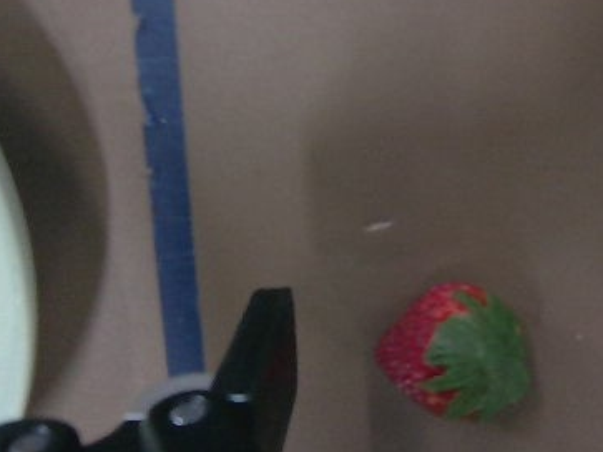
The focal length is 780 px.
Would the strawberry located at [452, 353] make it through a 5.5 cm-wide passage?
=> Yes.
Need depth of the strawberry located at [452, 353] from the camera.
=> That's 18.9 cm.
